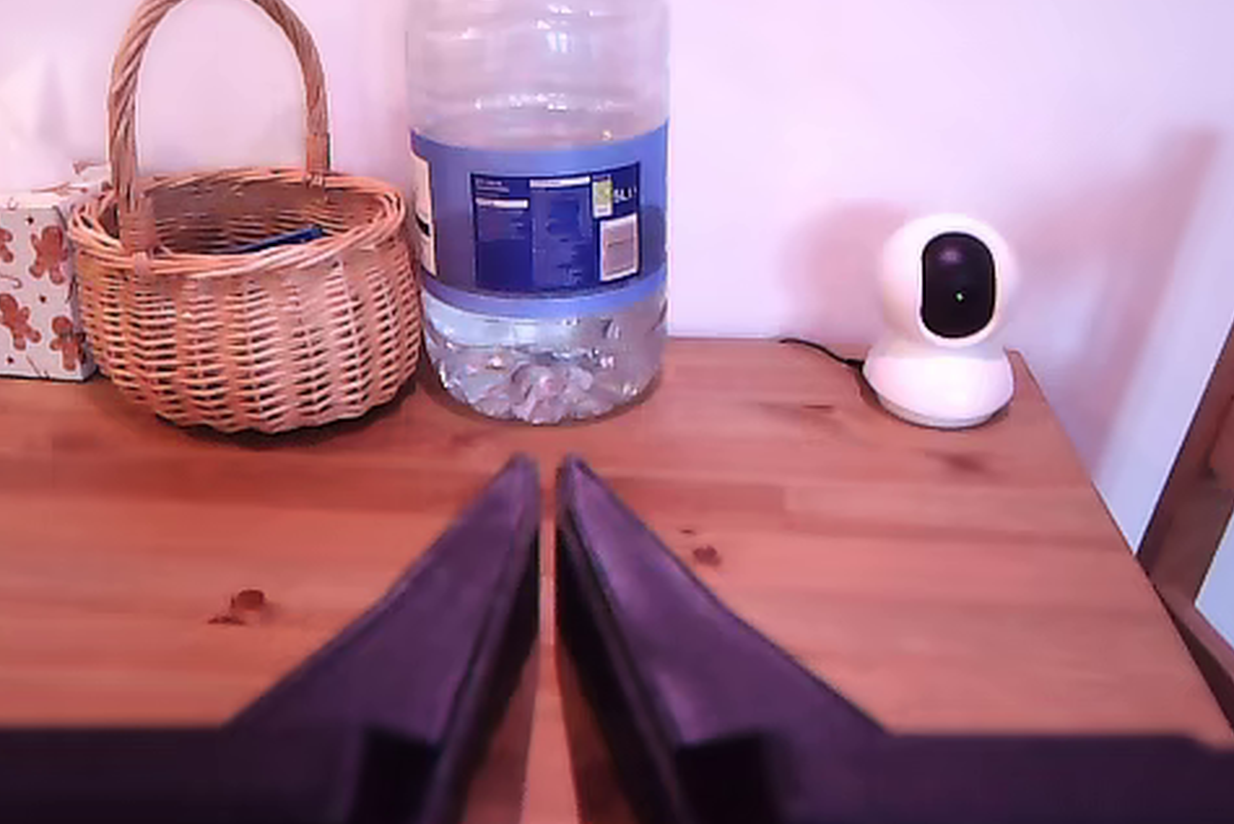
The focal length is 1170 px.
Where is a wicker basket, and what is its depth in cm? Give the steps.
Location: (292, 336)
Endpoints: (72, 224), (375, 180)
Apparent span = √((375 − 72)² + (224 − 180)²) = 306 px
Real span ≈ 18.7 cm
Depth = focal length × real span / apparent span = 1170 × 18.7 / 306 = 71.5 cm
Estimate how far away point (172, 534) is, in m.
0.609
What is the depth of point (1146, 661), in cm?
49.4
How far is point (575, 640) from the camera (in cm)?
10.7
